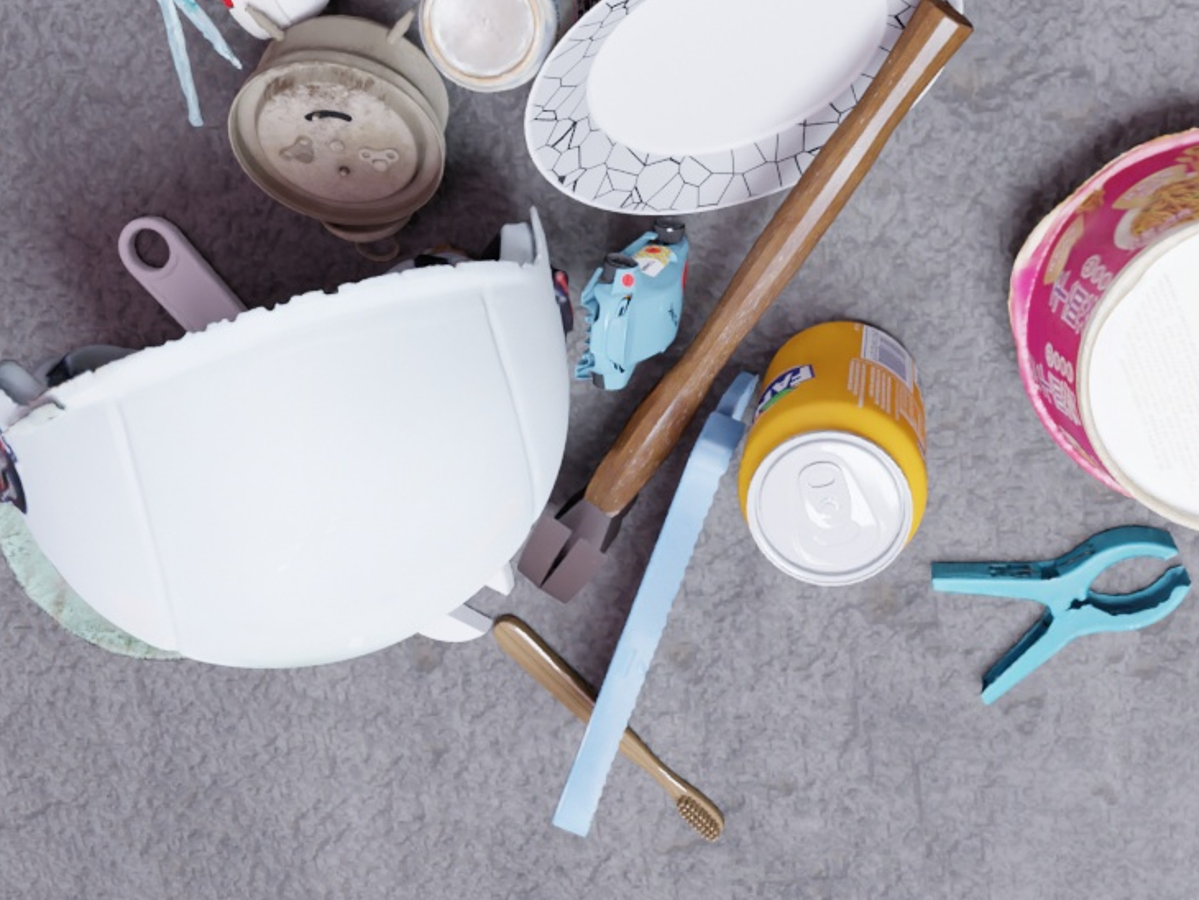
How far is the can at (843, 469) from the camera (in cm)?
67.0
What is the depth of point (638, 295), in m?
0.664
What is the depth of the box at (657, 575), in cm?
71.1
